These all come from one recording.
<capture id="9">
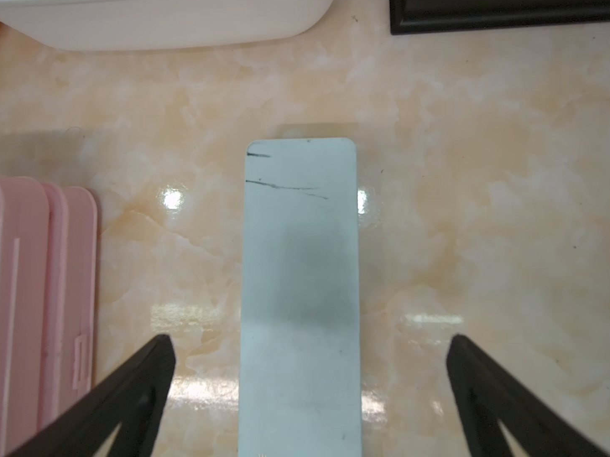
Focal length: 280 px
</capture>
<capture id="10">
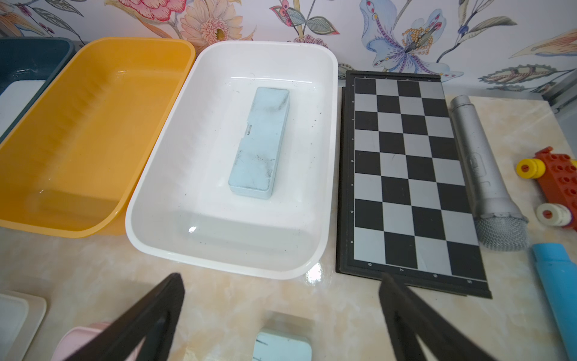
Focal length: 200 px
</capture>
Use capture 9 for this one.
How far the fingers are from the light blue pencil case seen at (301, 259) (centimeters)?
6.4 centimetres

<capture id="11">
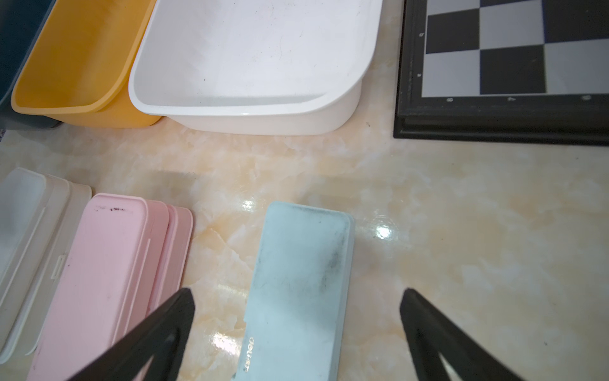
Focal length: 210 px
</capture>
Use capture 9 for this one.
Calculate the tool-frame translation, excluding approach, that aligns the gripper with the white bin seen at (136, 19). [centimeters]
10.0 centimetres to the left, then 10.0 centimetres up

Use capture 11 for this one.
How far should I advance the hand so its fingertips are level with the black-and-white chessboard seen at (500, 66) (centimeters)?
10.8 centimetres

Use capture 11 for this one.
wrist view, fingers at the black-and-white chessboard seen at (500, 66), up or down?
up

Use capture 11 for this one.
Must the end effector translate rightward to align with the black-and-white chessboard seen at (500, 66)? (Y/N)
Y

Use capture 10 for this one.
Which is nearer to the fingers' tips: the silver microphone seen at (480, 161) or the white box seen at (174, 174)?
the white box

